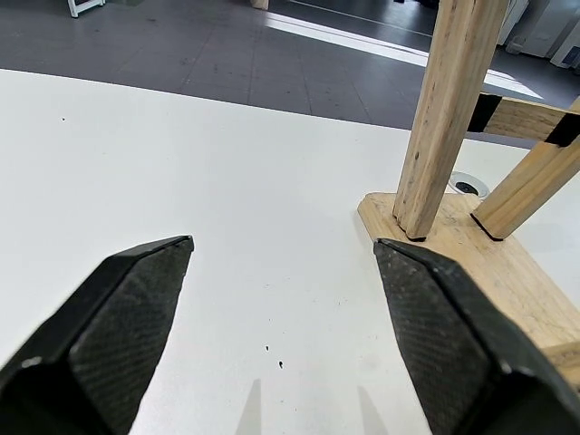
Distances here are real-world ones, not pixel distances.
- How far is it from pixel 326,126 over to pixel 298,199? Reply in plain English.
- A string stretched from pixel 326,126 to pixel 298,199 would measure 7.1 inches.
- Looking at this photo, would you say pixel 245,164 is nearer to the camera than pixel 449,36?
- No
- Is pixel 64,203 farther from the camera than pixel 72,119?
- No
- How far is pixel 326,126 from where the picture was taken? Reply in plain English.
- The distance between the lens and pixel 326,126 is 16.5 inches.
